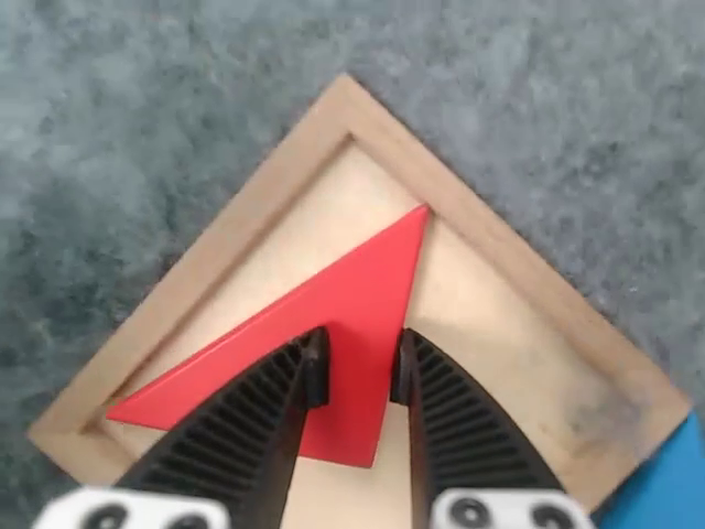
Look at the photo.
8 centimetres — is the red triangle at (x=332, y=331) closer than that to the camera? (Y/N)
N
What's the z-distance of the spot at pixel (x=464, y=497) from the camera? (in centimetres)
approx. 7.3 centimetres
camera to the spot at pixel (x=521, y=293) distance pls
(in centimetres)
approx. 12.8 centimetres
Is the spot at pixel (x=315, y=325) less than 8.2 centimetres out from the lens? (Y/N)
N
